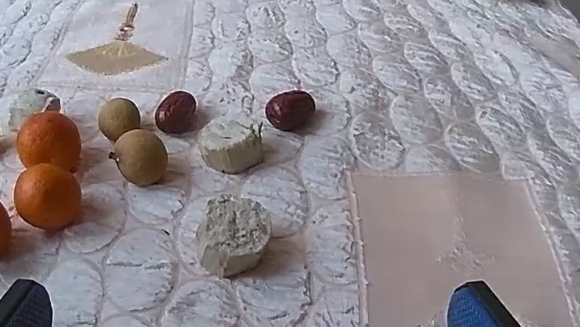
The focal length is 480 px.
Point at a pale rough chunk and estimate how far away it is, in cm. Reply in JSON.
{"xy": [235, 231], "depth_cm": 19.1}
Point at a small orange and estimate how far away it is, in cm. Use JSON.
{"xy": [46, 193], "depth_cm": 19.6}
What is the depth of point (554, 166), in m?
0.23
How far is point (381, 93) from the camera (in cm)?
28.6
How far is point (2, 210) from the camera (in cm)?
19.3
